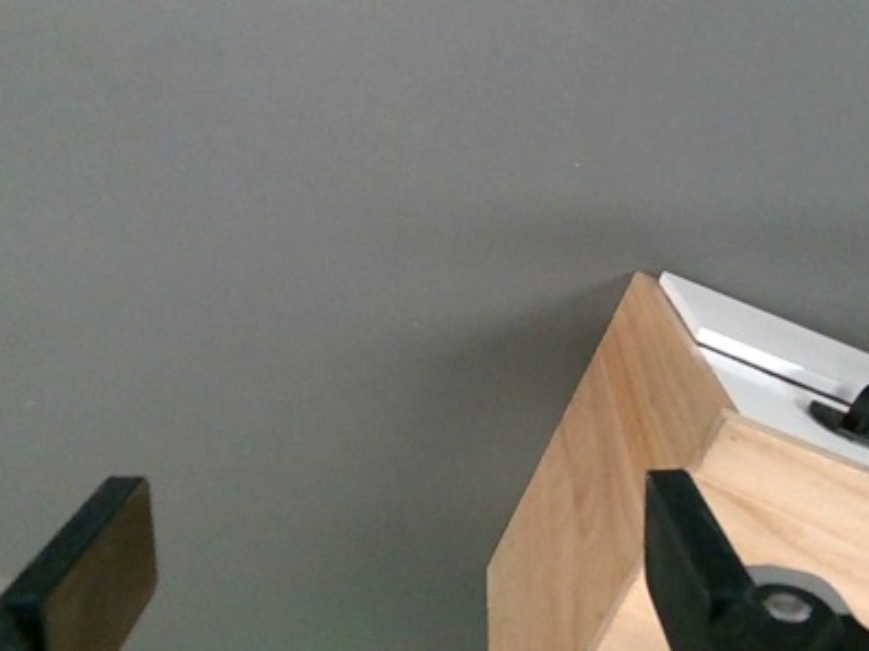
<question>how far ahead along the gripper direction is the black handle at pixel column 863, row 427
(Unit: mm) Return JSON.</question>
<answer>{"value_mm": 253}</answer>
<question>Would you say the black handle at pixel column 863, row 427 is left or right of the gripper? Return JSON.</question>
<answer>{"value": "right"}</answer>
